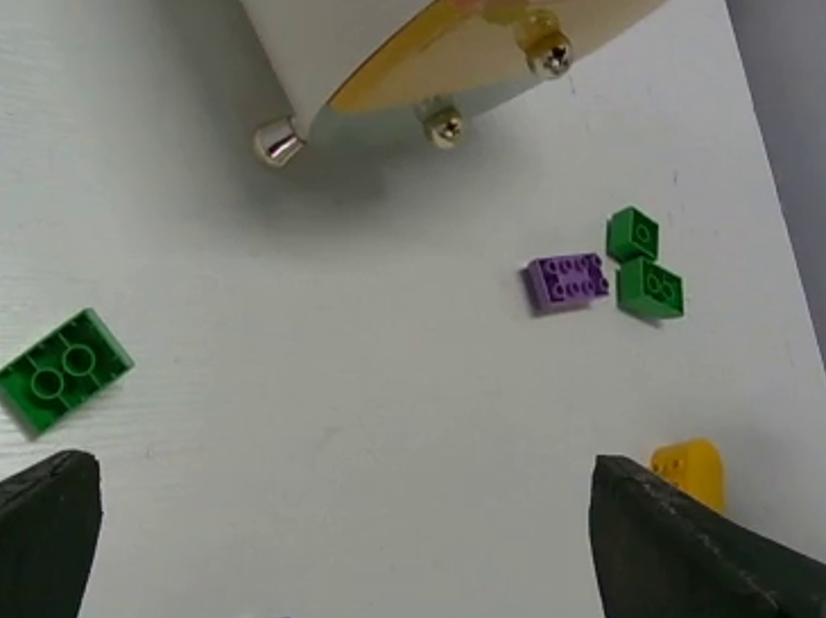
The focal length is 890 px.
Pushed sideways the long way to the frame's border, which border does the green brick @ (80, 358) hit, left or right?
right
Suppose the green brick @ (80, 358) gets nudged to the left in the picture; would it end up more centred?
no
